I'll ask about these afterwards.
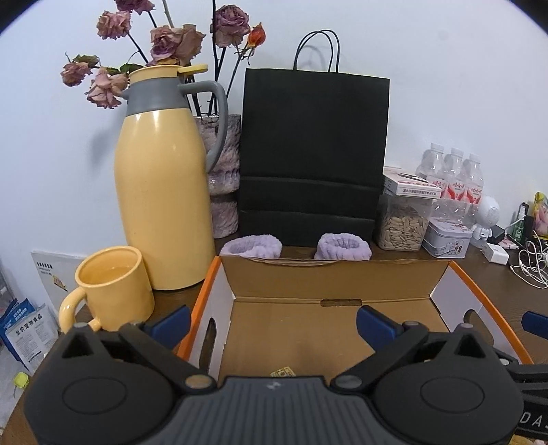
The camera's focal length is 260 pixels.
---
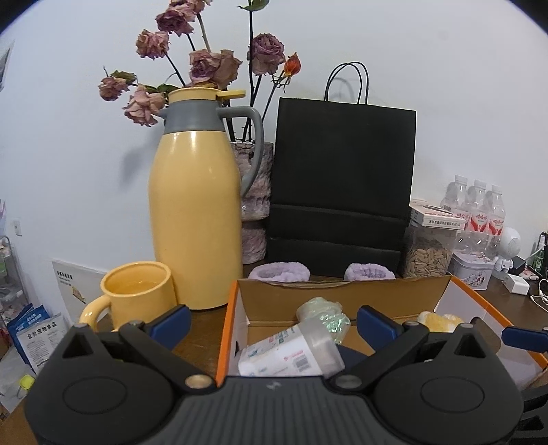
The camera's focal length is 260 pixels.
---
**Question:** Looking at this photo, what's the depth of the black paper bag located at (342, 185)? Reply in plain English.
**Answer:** Somewhere near 43.1 centimeters.

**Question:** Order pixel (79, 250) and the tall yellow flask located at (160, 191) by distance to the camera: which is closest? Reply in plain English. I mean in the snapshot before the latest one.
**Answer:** The tall yellow flask located at (160, 191) is in front.

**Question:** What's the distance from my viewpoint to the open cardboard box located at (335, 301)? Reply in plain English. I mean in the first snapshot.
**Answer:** It's about 33.6 centimeters away.

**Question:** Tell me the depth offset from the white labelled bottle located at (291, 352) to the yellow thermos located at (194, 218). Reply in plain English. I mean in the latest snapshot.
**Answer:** Around 13.8 centimeters deeper.

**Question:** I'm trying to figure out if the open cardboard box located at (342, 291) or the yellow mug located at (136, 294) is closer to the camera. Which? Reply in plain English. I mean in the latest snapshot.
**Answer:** The nearer one is the yellow mug.

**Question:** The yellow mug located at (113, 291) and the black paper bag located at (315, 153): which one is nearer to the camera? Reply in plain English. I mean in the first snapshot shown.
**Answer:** Should be the yellow mug.

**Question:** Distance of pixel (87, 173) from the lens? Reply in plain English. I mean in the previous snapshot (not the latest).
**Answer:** 55.7 centimeters or so.

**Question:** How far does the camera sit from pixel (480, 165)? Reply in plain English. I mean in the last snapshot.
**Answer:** 44.6 centimeters.

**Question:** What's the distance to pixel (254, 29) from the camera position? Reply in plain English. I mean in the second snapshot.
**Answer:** Pixel (254, 29) sits about 43.0 centimeters away.

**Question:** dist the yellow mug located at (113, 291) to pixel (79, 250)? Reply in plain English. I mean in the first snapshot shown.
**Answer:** roughly 65.4 centimeters

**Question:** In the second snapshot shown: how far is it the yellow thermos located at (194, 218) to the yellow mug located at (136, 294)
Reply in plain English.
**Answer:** The distance is about 12.1 centimeters.

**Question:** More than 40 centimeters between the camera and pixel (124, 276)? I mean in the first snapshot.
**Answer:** No.

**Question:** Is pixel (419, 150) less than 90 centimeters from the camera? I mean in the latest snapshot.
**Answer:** Yes.

